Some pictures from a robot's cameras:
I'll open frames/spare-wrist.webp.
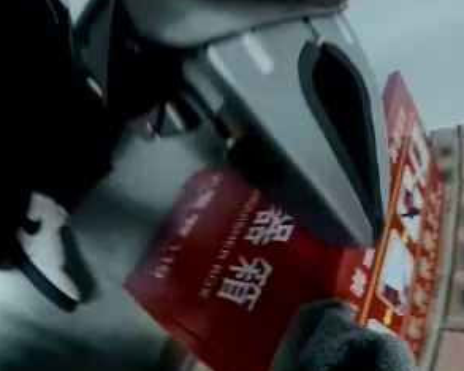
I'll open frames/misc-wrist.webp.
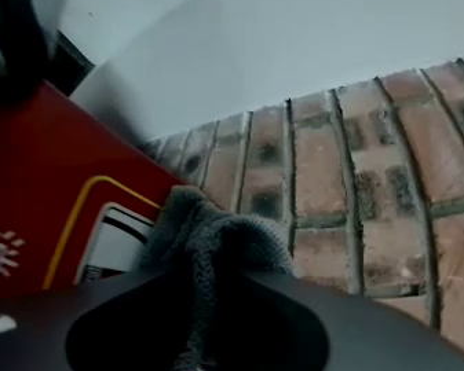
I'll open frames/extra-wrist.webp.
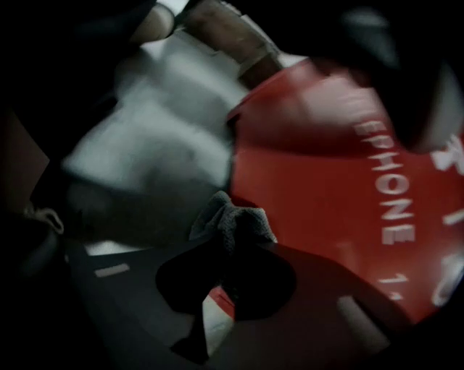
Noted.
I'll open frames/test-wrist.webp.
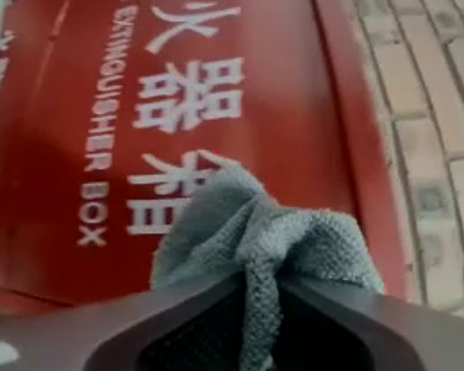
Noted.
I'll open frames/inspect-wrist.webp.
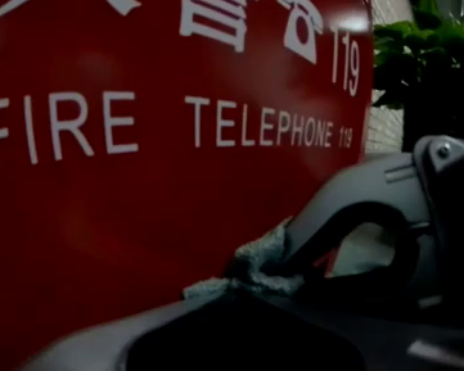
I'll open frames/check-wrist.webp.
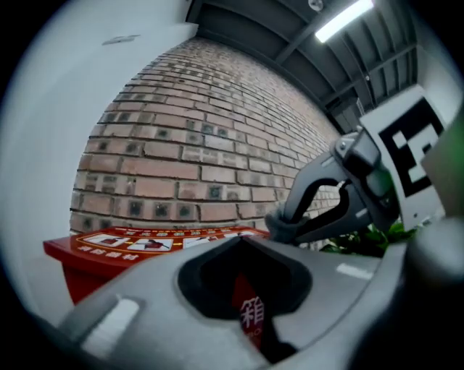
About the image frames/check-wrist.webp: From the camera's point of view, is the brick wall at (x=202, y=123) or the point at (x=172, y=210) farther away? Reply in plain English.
That's the brick wall at (x=202, y=123).
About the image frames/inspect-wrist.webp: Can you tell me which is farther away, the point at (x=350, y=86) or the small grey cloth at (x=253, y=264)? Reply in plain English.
The point at (x=350, y=86) sits farther back.
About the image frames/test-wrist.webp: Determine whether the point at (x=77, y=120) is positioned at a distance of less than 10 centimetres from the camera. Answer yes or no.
No
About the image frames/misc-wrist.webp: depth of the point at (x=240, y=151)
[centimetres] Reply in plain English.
Close to 28 centimetres.
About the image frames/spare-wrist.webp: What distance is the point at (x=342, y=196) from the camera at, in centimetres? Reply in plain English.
About 8 centimetres from the camera.
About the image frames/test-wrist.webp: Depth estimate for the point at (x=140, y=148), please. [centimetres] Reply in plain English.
The point at (x=140, y=148) sits about 16 centimetres away.
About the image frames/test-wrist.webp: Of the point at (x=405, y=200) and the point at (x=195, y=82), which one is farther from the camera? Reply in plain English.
The point at (x=405, y=200) sits farther back.
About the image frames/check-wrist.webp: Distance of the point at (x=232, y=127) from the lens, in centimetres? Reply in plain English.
Around 43 centimetres.
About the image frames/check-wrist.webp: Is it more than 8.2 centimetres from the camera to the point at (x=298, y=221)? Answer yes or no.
Yes
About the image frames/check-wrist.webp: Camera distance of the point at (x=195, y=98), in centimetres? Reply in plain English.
It's 39 centimetres away.
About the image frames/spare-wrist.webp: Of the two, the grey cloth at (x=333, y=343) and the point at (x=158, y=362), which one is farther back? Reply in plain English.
I'd go with the point at (x=158, y=362).
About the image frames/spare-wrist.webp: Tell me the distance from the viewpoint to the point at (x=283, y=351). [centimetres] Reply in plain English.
Estimated at 10 centimetres.
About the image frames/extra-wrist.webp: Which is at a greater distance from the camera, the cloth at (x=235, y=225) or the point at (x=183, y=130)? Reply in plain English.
The more distant is the point at (x=183, y=130).
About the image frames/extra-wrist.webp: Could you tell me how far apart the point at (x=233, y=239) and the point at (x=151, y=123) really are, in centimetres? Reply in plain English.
Approximately 18 centimetres.
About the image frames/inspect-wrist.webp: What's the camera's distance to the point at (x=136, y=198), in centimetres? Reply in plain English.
Close to 6 centimetres.
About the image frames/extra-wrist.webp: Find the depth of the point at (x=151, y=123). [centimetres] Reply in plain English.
It's roughly 13 centimetres from the lens.
